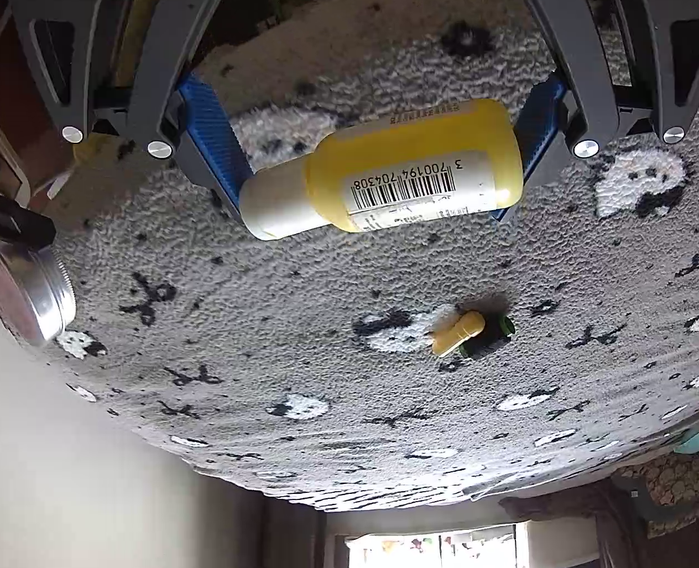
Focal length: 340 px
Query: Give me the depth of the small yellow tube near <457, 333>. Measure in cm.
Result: 28.8cm.
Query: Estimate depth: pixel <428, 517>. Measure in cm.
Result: 137.4cm.
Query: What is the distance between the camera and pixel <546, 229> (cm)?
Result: 21.2cm.
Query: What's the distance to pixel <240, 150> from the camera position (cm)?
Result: 10.0cm.
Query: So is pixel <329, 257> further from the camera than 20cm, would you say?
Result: Yes.
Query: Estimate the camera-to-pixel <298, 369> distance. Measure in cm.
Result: 35.8cm.
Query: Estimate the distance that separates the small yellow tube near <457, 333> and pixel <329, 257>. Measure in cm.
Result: 13.4cm.
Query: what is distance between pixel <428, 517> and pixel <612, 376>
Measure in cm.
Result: 143.0cm.
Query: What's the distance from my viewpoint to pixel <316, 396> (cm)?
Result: 40.4cm.
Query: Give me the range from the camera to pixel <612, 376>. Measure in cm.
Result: 37.9cm.
